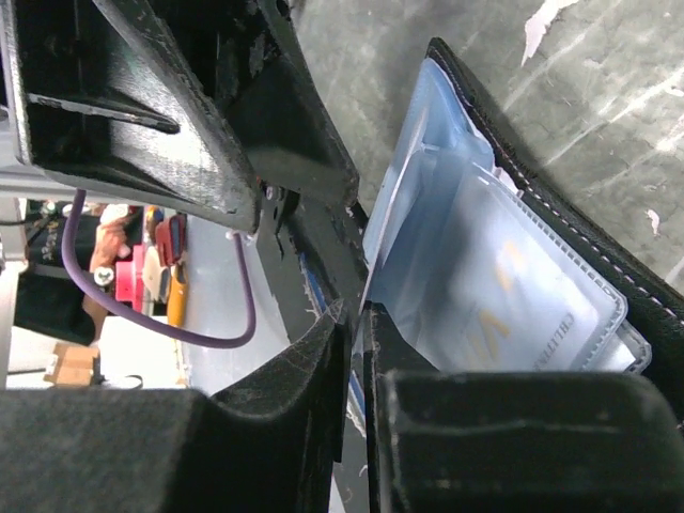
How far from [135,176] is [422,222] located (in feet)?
0.312

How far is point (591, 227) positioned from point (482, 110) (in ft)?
0.204

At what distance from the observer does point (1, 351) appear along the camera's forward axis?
0.852m

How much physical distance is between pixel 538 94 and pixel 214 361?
507 mm

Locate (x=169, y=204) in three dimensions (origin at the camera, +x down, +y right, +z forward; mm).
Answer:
(-16, -51, 143)

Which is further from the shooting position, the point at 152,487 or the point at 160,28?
the point at 160,28

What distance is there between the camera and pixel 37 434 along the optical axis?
33 mm

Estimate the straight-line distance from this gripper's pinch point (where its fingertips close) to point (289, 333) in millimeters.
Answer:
187

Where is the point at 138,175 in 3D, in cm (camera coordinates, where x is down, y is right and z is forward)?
(-2.5, -6.3, 14.8)

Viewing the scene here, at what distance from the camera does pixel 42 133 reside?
14.8 centimetres

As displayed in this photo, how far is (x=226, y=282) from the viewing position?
52.8 cm

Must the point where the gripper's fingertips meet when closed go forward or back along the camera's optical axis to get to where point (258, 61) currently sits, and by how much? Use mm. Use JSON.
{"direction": "forward", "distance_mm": 28}

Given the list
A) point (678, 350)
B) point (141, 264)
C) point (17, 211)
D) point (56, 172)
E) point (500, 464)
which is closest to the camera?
point (500, 464)

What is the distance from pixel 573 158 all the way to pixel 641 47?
0.107 ft

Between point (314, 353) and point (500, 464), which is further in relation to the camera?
point (314, 353)

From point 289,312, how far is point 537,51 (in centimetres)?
23.4

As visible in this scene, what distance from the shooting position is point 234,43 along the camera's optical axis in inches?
7.16

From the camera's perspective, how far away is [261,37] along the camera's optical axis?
6.85 inches

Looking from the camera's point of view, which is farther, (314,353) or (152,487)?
(314,353)

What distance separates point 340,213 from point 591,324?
176 mm

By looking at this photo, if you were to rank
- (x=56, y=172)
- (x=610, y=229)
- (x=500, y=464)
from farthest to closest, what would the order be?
(x=56, y=172)
(x=610, y=229)
(x=500, y=464)

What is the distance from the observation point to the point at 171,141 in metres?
0.136

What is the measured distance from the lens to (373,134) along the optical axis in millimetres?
240

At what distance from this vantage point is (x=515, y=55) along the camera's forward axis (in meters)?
0.153

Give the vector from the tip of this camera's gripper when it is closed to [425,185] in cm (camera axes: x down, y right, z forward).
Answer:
(-4.2, 2.4, 0.9)

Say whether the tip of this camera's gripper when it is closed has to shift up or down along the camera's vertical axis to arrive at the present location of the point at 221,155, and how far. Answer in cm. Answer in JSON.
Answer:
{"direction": "up", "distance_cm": 4.5}

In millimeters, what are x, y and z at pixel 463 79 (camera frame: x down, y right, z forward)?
(-66, 46, 170)
